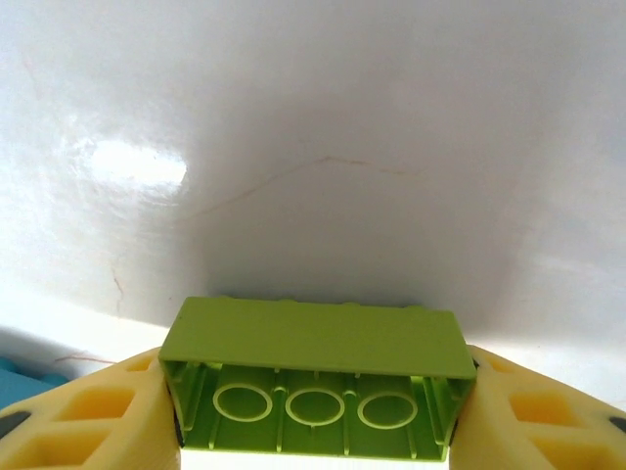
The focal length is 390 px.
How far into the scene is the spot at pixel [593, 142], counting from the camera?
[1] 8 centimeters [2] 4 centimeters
1

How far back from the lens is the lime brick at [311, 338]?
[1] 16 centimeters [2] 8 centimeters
2

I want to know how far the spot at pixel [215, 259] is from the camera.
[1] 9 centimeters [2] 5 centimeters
1

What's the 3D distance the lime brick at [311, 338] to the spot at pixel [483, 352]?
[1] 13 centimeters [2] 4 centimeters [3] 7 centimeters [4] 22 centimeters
2

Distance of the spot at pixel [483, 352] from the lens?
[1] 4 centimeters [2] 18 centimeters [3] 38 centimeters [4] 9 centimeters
4

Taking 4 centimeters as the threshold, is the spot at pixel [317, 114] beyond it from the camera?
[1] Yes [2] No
1

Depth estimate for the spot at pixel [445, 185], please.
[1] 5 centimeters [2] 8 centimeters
2

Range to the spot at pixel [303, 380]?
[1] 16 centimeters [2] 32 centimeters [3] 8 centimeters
3

